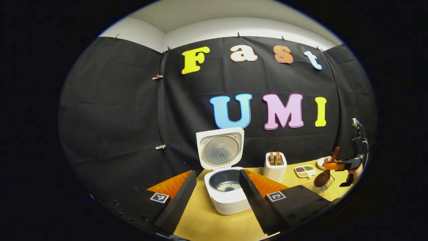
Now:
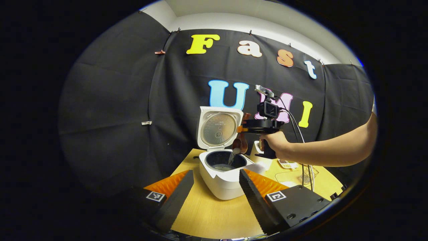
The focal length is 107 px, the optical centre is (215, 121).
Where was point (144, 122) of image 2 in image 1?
[158, 146]
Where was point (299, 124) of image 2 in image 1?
[316, 124]
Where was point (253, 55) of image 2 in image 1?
[248, 59]
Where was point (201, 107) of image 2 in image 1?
[197, 134]
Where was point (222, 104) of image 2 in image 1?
[228, 120]
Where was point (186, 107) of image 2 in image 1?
[194, 129]
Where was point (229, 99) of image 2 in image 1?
[234, 114]
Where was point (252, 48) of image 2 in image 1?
[245, 52]
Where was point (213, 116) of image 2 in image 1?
[210, 140]
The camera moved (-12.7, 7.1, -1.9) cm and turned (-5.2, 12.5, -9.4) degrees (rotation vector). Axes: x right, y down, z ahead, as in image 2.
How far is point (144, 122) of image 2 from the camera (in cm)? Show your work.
In image 1: (158, 146)
Lens distortion: too large to triangulate
Depth ≈ 75.0 cm
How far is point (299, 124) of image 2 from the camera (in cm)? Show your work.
In image 1: (316, 124)
Lens distortion: too large to triangulate
Depth ≈ 82.0 cm
